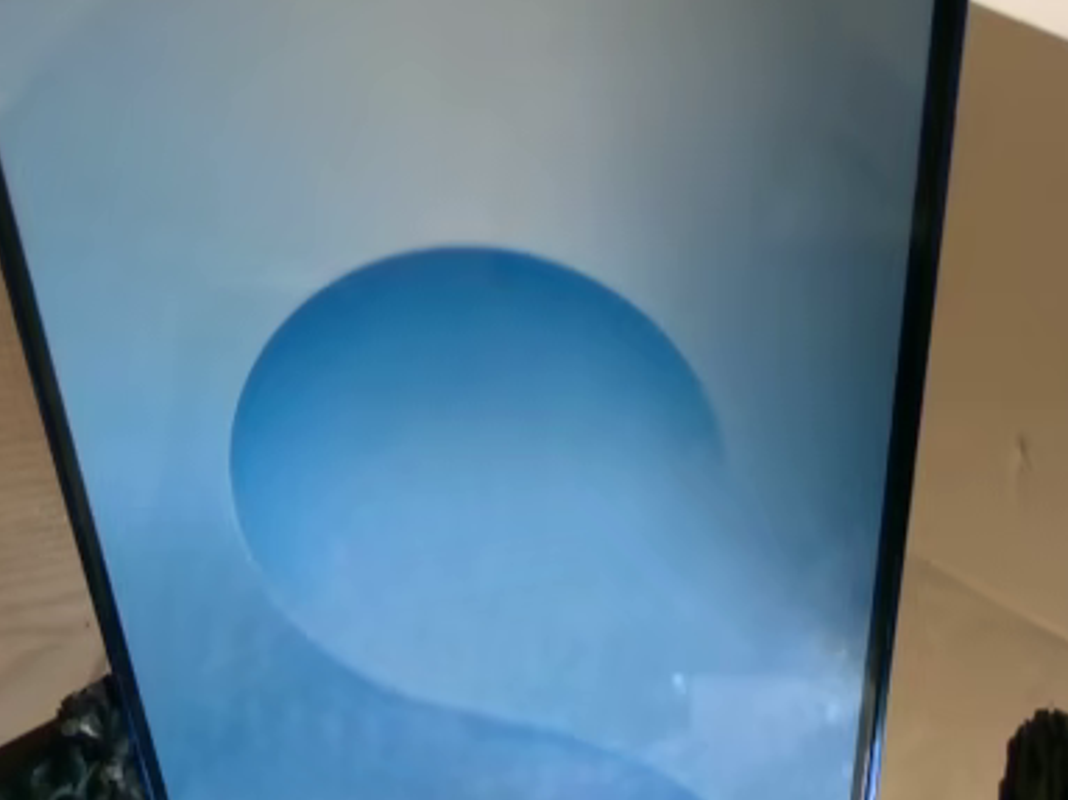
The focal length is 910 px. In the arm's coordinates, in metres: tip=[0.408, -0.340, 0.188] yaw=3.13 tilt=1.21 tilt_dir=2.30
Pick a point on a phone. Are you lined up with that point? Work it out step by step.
Phone: pixel (467, 204)
Where the gripper would land if it went straight down: (572, 759)
Error right in the image: about 0.033 m (measured in the arm's xy plane; from this camera angle, the point appears left of the landing spot)
Error up in the image: about 0.038 m
Image right, in the arm's axes = (cos(yaw), sin(yaw)) = (cos(3.13), sin(3.13)) = (-1.000, 0.012)
Image up, in the arm's axes = (-sin(yaw), cos(yaw)) = (-0.012, -1.000)
Move = error right * image right + error up * image up = 0.033 * (-1.000, 0.012) + 0.038 * (-0.012, -1.000) = (-0.033, -0.038) m
Target = tip + move = (0.408, -0.340) + (-0.033, -0.038) = (0.375, -0.378) m
Length of the move = sqrt((-0.033)^2 + (-0.038)^2) = 0.050 m
Lined up (within 0.02 m)? 0.050 >= 0.02, so no
